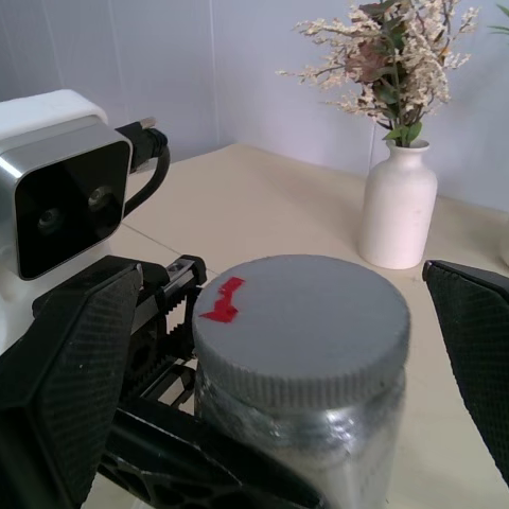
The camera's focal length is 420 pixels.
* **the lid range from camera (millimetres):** 86
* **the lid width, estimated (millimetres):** 43
